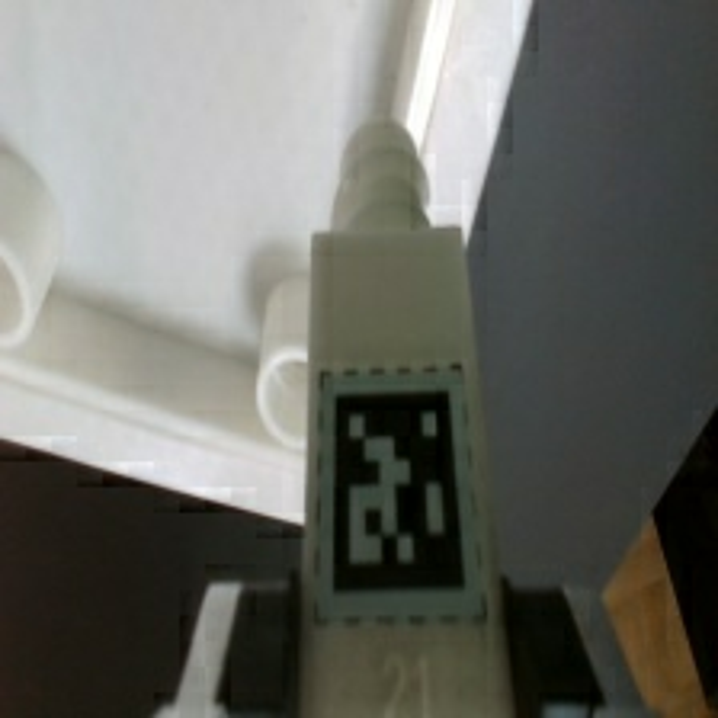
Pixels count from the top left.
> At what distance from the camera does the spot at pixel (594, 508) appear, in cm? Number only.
26.8
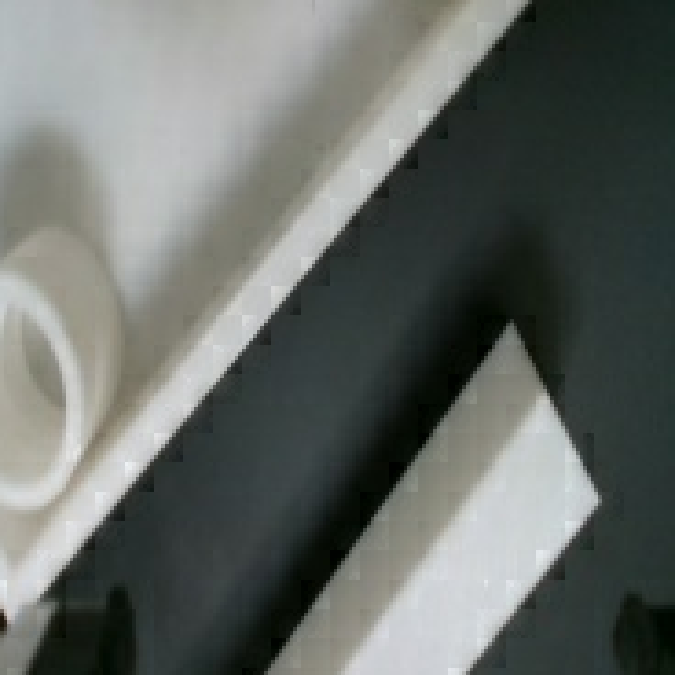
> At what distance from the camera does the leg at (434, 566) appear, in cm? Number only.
13.6
